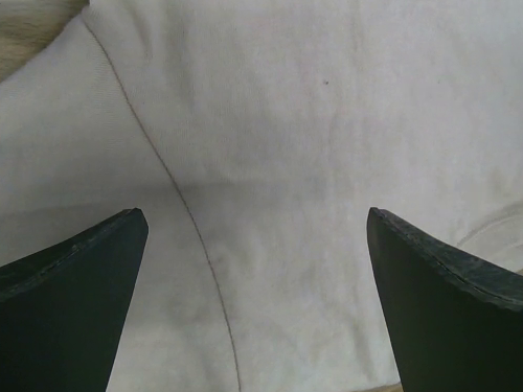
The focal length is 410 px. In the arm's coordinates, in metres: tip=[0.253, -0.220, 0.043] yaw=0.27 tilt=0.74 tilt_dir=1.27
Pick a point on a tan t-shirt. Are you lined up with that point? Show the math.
Tan t-shirt: pixel (263, 78)
Spot straight below the gripper: (225, 192)
Gap right in the image ≈ 0.017 m
Gap up in the image ≈ 0.047 m
Image right, in the arm's axes = (cos(yaw), sin(yaw)) = (cos(0.27), sin(0.27)) = (0.964, 0.267)
Image up, in the arm's axes = (-sin(yaw), cos(yaw)) = (-0.267, 0.964)
Move = gap right × image right + gap up × image up = 0.017 × (0.964, 0.267) + 0.047 × (-0.267, 0.964) = (0.004, 0.050) m
Goal = tip + move = (0.253, -0.220) + (0.004, 0.050) = (0.257, -0.170) m
Length of the move = √(0.004² + 0.050²) = 0.050 m
Lined up (within 0.02 m)? 0.050 ≥ 0.02, so no
